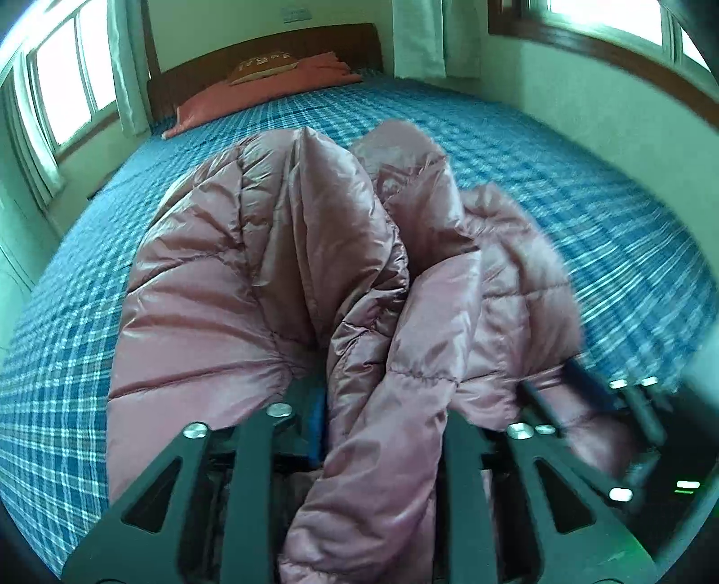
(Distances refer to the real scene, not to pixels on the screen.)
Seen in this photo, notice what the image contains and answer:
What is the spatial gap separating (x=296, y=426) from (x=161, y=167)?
0.803 meters

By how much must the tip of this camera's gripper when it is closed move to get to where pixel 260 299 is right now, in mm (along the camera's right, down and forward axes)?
(-56, -31, 20)

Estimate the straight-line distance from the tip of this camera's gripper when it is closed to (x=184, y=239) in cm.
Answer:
13.1

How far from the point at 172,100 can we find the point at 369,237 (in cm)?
163.2

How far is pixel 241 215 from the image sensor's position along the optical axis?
0.491 ft

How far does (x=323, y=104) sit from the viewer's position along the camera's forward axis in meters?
0.703

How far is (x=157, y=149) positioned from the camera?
2.350ft

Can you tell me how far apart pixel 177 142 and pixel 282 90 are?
1.628 feet

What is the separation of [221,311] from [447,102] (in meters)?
0.863

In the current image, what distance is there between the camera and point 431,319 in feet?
0.311

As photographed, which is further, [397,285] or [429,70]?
[429,70]

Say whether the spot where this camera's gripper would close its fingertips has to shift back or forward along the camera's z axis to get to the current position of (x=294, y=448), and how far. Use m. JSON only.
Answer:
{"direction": "back", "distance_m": 0.068}

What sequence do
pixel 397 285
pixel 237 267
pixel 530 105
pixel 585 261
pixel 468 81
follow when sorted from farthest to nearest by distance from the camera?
pixel 468 81, pixel 530 105, pixel 585 261, pixel 237 267, pixel 397 285

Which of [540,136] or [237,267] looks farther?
[540,136]

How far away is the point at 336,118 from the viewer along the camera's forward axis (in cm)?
57.0

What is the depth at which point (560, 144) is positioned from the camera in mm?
455

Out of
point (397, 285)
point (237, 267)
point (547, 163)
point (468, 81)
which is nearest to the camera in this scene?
point (397, 285)

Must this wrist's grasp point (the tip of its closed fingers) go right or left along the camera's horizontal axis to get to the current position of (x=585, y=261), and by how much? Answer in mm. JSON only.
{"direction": "right", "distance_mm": 249}

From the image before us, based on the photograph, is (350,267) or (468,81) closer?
(350,267)

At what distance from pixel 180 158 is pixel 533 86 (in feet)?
3.344

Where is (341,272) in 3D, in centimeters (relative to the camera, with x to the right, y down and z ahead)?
(-0.8, -0.9, 12.1)

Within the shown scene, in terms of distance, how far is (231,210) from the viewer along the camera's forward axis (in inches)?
5.95

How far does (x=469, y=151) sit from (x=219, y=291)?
0.437m

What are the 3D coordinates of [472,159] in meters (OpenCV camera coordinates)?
(0.180, -0.213, 0.376)

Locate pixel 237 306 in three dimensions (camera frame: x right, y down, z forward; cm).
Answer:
(-6.9, 0.8, 14.8)

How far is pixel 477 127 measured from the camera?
49.1cm

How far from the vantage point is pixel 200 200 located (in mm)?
155
